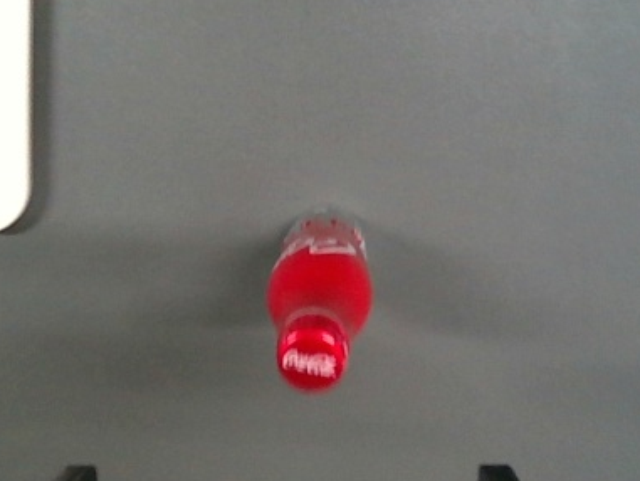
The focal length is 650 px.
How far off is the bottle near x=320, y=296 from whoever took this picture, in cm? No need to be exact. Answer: Roughly 27 centimetres from the viewpoint.
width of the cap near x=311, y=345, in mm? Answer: I'd say 26 millimetres.
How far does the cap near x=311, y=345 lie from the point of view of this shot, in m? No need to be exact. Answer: It's roughly 0.23 metres from the lens.
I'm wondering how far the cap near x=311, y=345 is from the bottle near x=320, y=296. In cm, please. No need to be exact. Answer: Just about 4 centimetres.
